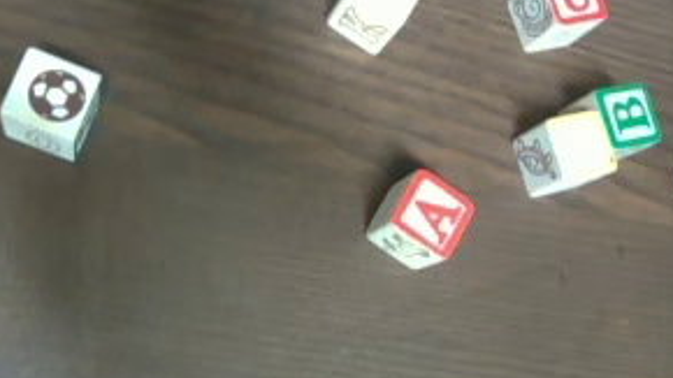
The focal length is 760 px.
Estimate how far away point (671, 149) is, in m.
0.393
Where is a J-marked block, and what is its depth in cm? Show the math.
Pixel: (49, 107)
Opposite edges: (33, 147), (67, 61)
Apparent span = sqrt((67 - 33)^2 + (147 - 61)^2) = 92 px
True span: about 3.7 cm
Depth = focal length * true span / apparent span = 760 * 3.7 / 92 = 30.6 cm
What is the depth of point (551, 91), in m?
0.382
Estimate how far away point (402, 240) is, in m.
0.323
